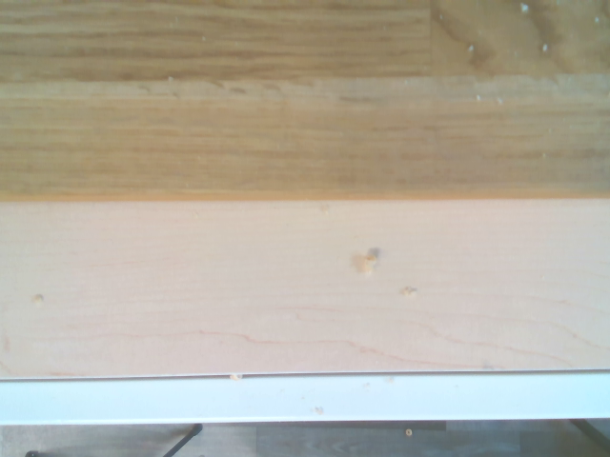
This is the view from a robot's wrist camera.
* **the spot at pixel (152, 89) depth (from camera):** 0.26 m
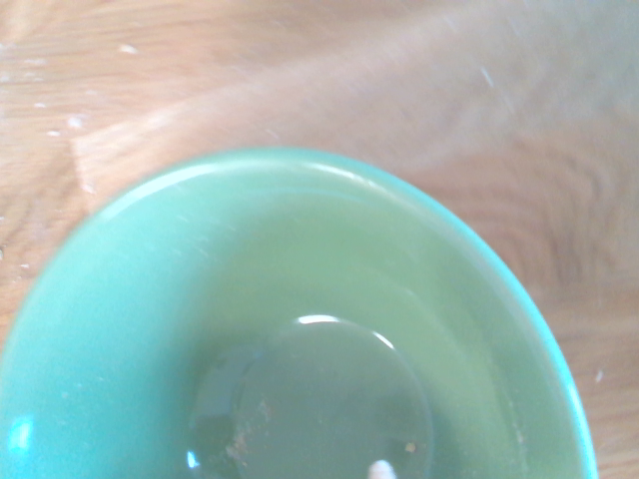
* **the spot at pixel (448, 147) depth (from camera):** 0.21 m
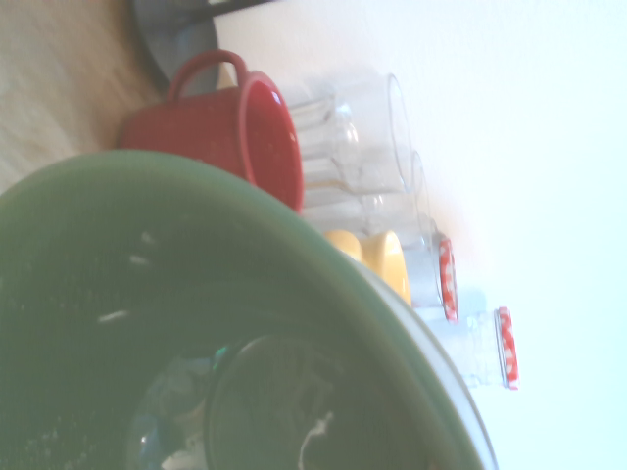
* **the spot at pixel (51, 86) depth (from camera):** 0.27 m
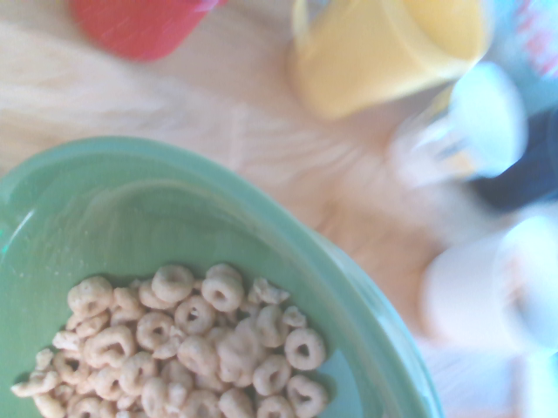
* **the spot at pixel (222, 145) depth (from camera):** 0.35 m
